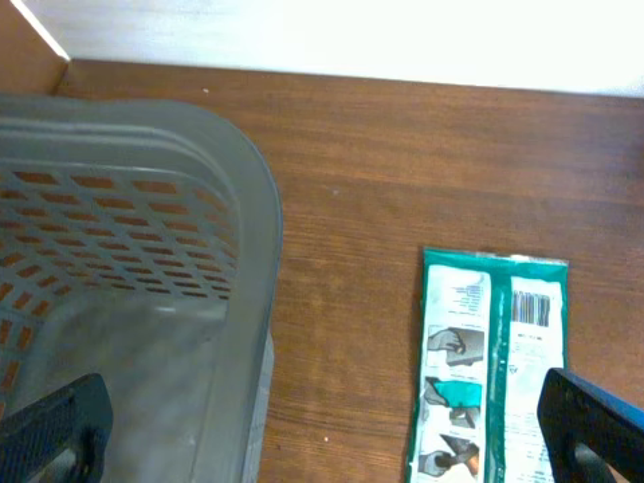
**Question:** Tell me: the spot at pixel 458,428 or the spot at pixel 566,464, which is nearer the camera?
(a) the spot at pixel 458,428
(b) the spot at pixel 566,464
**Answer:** (b) the spot at pixel 566,464

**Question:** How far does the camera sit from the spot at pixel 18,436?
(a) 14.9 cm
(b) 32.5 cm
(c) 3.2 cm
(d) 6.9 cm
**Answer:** (d) 6.9 cm

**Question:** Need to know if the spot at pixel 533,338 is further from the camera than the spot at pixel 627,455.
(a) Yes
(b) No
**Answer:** (a) Yes

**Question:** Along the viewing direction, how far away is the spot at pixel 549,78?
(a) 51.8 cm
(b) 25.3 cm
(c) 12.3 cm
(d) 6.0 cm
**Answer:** (a) 51.8 cm

